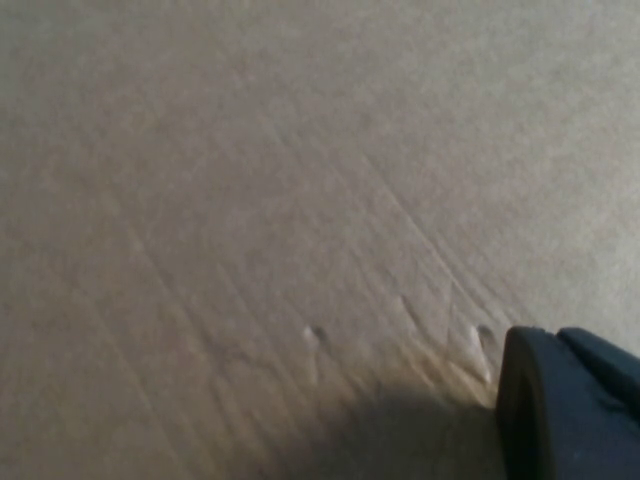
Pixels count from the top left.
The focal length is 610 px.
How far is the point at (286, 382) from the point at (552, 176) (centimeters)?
9.4 centimeters
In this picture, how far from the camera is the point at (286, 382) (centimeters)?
10.7 centimeters
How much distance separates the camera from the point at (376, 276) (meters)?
0.125 meters
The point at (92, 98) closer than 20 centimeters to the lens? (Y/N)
Y
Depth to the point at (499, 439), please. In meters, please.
0.114 meters
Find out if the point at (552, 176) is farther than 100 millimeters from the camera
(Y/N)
Y
